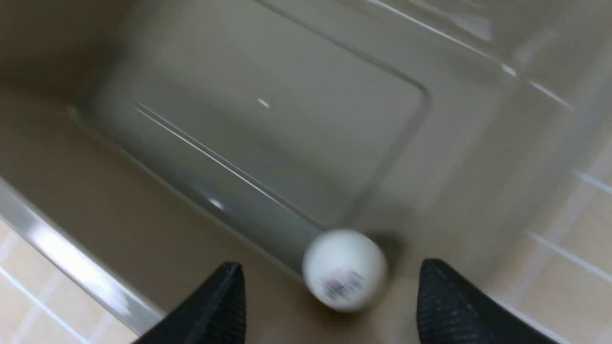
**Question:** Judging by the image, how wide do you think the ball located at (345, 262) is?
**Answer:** ~4 cm.

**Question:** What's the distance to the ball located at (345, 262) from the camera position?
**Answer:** ~21 cm.

